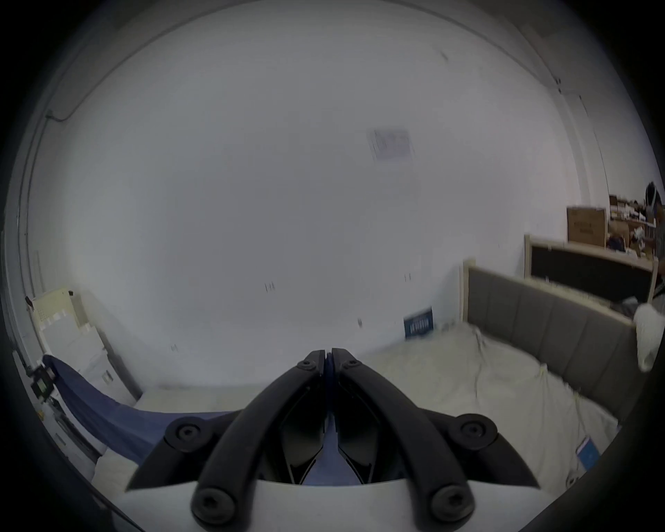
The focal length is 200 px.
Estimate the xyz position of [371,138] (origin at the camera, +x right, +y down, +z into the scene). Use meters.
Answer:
(0.170, -0.567, 0.747)

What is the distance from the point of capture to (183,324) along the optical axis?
746mm

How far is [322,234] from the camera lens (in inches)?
30.98

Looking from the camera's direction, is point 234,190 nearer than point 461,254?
Yes

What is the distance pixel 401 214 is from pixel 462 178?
1.527 ft

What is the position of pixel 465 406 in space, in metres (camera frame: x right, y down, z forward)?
(0.430, 0.453, 0.433)

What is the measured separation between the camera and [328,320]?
85.3 centimetres

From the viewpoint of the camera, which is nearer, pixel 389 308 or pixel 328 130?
pixel 328 130

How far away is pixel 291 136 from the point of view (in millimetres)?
696

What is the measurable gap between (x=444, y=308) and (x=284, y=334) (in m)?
0.837

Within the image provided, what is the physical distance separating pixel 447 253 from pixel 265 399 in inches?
41.05

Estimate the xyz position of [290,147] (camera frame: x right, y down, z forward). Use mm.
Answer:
(-176, -492, 704)

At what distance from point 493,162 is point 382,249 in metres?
1.004

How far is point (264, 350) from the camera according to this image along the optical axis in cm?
82.9

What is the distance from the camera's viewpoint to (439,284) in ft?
3.019

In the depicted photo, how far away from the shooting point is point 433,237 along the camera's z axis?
34.24 inches

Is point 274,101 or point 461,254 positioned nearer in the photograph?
point 274,101

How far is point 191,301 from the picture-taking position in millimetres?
740

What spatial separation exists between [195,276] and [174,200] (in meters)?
0.357

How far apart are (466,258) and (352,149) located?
814mm

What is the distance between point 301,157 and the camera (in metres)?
0.720
